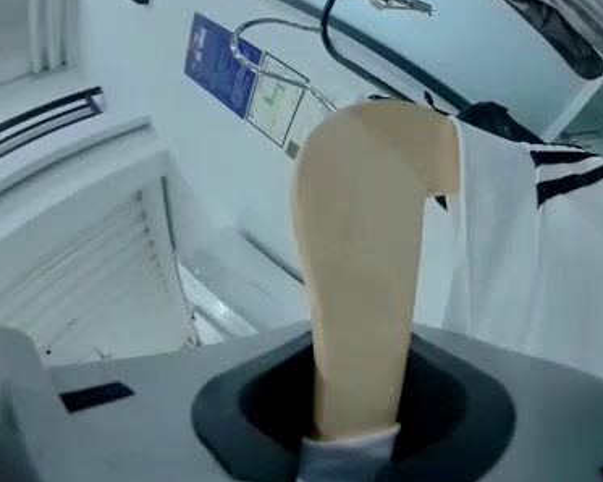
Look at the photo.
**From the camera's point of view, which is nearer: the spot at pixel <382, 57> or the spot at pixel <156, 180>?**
the spot at pixel <382, 57>

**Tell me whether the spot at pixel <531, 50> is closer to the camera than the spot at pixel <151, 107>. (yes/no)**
yes

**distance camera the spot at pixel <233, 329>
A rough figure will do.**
about 138 cm

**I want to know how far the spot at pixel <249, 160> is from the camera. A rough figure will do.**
about 107 cm

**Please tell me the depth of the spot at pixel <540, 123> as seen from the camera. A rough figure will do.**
about 55 cm

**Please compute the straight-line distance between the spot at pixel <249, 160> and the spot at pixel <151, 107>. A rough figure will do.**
about 90 cm

